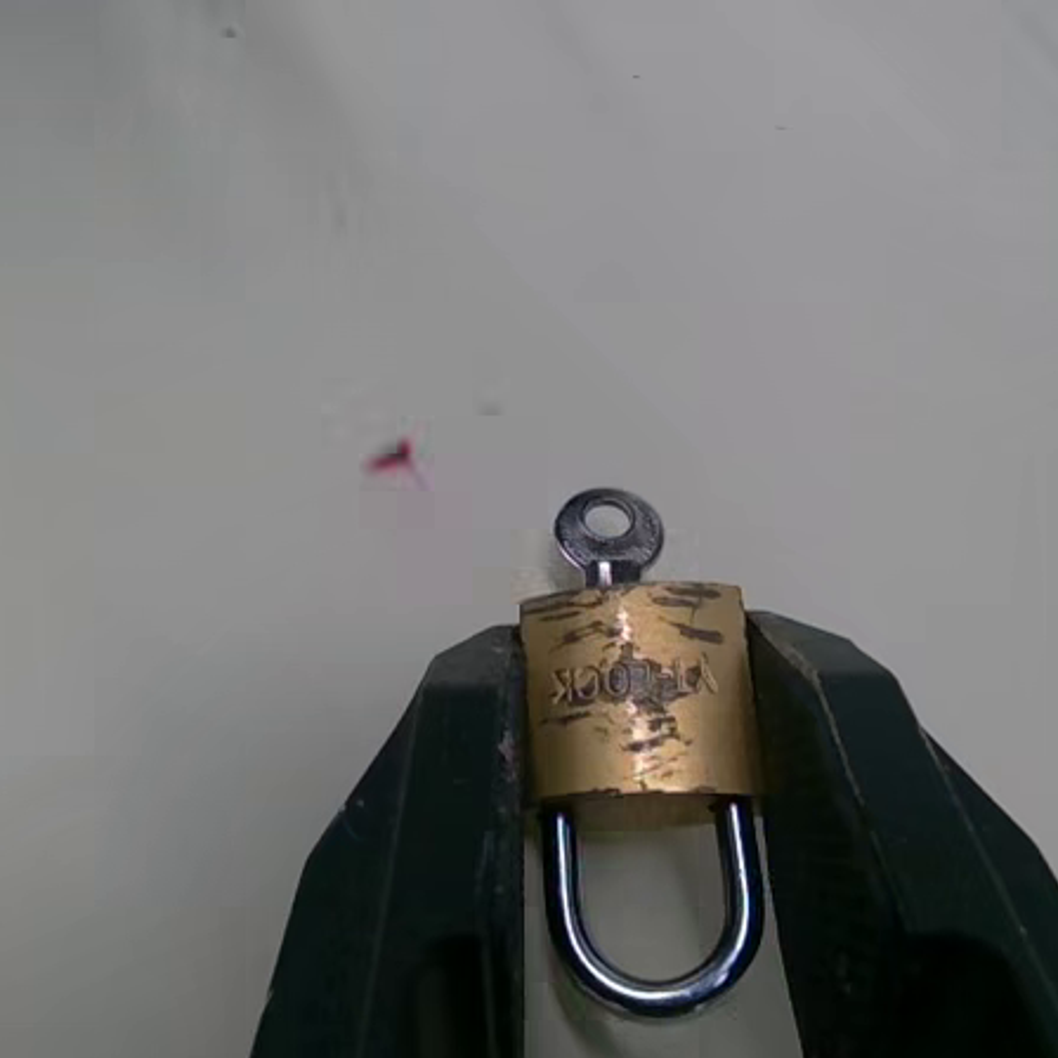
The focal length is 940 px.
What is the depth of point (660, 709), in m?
0.088
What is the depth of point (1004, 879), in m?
0.063
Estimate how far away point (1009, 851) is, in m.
0.065
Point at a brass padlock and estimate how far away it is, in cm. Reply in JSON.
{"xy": [638, 678], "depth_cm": 9.0}
